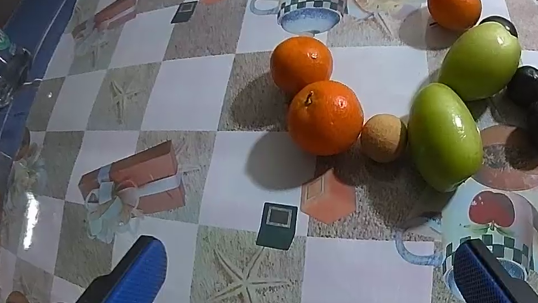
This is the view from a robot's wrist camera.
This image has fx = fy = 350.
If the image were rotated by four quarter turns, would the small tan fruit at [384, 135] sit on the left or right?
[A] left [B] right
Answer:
B
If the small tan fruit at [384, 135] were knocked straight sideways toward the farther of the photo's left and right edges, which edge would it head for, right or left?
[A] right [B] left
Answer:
B
